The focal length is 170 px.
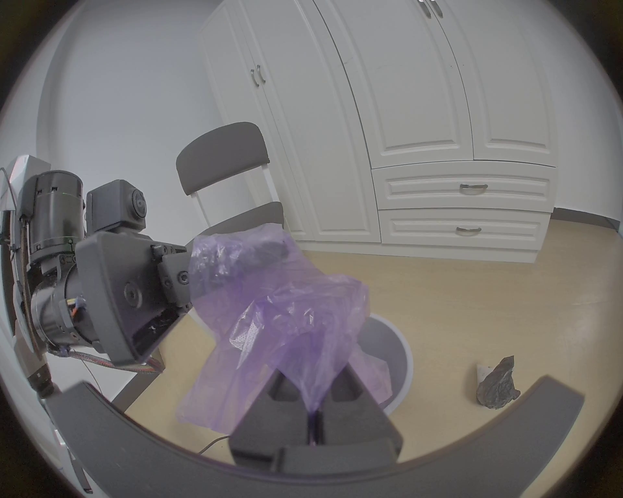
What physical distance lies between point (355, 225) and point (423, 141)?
484 millimetres

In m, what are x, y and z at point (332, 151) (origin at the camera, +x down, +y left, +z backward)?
(-0.424, -0.088, -0.664)

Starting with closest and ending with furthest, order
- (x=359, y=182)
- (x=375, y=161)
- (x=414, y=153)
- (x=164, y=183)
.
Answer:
(x=414, y=153), (x=375, y=161), (x=359, y=182), (x=164, y=183)

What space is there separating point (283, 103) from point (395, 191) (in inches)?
25.23

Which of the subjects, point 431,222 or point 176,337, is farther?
point 176,337

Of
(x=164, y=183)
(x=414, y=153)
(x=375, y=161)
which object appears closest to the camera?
(x=414, y=153)

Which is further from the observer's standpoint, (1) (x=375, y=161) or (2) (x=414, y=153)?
(1) (x=375, y=161)

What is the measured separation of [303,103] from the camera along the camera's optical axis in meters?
0.583

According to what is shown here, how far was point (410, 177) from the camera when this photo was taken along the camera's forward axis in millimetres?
562

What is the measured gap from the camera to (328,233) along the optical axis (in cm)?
94.8

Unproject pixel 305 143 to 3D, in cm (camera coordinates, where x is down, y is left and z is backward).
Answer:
(-49.0, 3.0, -69.9)

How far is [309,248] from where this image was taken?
1108 millimetres

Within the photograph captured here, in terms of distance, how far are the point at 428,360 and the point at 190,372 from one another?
902 millimetres

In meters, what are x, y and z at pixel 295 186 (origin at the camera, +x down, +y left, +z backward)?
(-0.336, 0.088, -0.872)

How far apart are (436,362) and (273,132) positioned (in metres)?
1.133

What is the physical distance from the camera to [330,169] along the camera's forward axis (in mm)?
720

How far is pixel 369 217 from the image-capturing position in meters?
0.762

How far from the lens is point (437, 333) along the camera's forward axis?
16.77 inches

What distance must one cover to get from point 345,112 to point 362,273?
70.9cm

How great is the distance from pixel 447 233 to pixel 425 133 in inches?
16.25

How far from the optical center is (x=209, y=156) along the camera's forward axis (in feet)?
1.780

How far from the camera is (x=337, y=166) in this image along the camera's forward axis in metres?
0.696

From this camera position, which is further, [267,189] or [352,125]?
[267,189]
